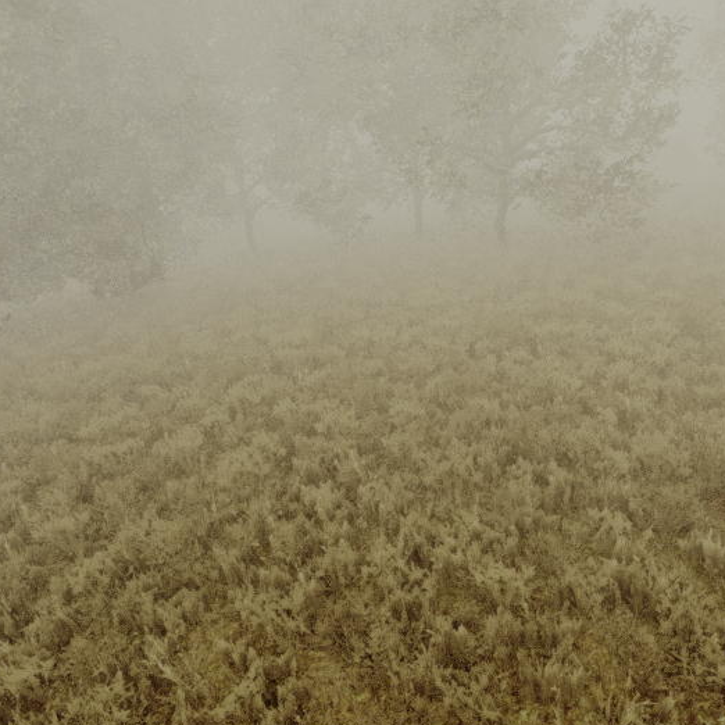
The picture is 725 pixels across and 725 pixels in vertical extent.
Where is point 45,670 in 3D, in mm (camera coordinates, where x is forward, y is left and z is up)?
(4004, 2648, -2570)

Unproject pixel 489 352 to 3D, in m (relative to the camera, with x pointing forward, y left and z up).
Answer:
(8.60, -2.51, 0.22)

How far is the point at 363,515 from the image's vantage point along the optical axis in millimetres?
5205

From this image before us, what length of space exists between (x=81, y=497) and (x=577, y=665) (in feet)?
21.6

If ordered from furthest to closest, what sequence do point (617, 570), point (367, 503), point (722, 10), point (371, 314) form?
point (722, 10) > point (371, 314) > point (367, 503) > point (617, 570)

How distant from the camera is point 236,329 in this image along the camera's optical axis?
12351mm

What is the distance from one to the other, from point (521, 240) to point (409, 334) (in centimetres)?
1015

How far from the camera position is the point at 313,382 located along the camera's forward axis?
8.13m

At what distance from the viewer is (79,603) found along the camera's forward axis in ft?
15.4

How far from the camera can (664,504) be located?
425 centimetres

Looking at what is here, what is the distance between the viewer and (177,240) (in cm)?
2379

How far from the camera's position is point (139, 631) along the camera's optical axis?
14.7ft

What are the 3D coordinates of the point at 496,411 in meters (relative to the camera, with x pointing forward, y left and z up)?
(6.28, -1.92, -0.69)

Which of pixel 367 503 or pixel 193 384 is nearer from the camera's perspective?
pixel 367 503

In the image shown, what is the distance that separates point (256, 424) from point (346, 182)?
17.2 meters

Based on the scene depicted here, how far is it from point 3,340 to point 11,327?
1.93 metres

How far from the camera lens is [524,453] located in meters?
5.70

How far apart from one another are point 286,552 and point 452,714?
208cm

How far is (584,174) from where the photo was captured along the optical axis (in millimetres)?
13827

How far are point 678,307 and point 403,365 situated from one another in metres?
6.07

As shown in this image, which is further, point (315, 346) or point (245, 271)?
point (245, 271)

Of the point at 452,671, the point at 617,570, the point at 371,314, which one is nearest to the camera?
the point at 452,671

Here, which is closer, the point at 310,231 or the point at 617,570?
the point at 617,570
